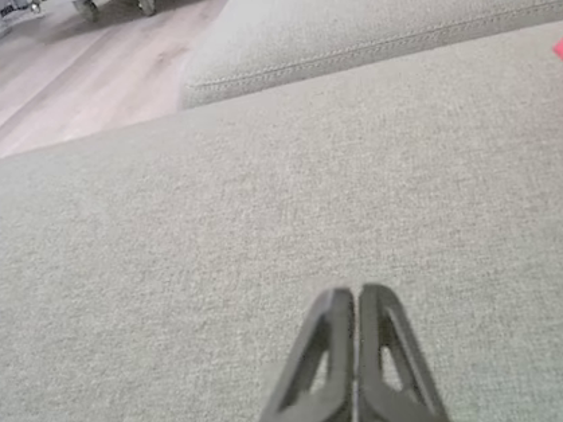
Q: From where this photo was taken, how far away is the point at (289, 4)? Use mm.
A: 733 millimetres
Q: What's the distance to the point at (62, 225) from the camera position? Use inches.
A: 13.9 inches
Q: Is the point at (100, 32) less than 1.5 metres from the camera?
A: Nope
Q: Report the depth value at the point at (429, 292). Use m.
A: 0.223 metres
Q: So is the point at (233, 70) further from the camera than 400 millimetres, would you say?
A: Yep
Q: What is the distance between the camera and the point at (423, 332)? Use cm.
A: 20.9 centimetres
